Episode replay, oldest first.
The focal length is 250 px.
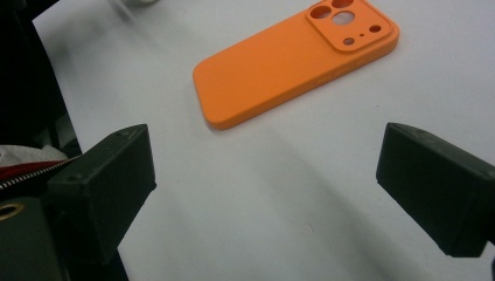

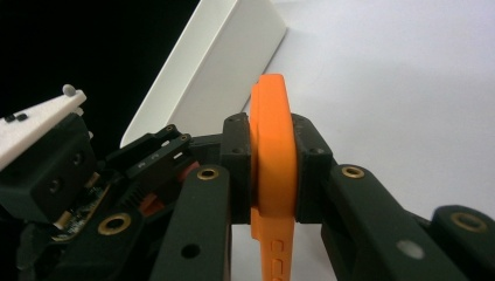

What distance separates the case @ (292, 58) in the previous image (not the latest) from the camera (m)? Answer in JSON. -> {"estimate_m": 0.191}
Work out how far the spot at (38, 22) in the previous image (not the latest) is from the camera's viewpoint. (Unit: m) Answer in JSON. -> {"estimate_m": 0.423}
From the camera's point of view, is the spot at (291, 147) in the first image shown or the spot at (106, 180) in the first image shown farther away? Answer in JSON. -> {"estimate": "spot at (291, 147) in the first image shown"}
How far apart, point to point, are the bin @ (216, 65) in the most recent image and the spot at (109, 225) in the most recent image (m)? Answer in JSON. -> {"estimate_m": 0.273}
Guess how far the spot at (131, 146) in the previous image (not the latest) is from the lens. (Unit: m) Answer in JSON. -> {"estimate_m": 0.082}
